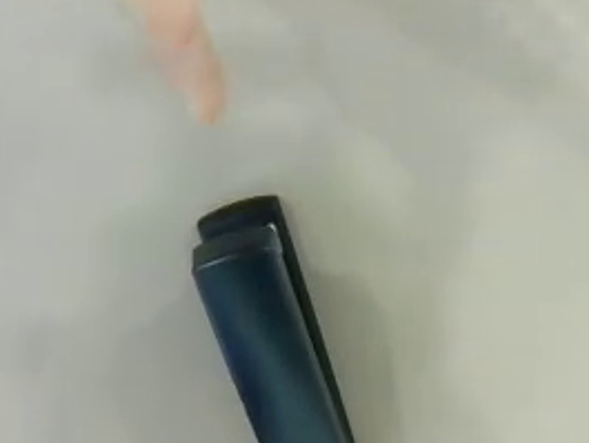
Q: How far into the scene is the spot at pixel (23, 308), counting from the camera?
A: It's about 31.4 cm away.
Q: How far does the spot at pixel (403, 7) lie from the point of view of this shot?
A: 30.0 cm or so.
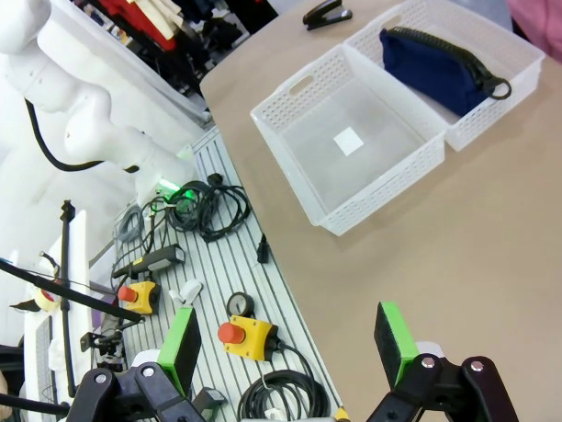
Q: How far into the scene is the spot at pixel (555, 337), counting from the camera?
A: It's about 26.8 cm away.
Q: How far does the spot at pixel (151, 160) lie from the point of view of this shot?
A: 86.5 cm or so.
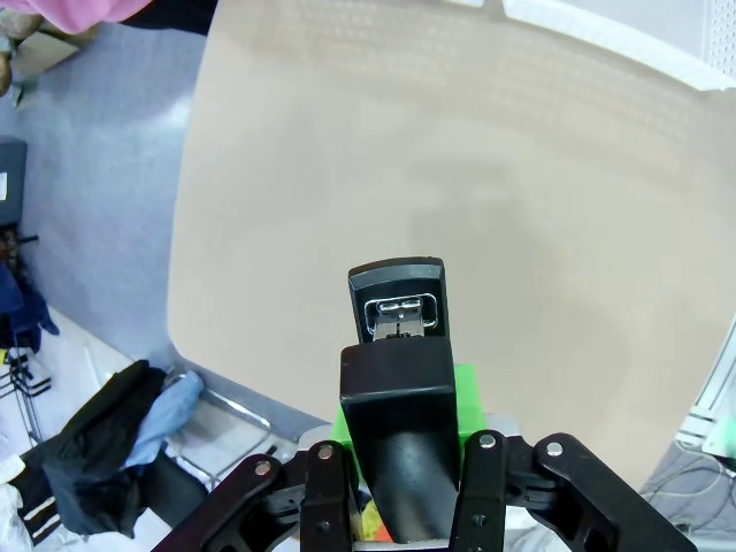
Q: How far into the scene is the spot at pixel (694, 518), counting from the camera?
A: It's about 113.9 cm away.
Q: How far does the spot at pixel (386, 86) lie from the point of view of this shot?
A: 34.0 cm or so.
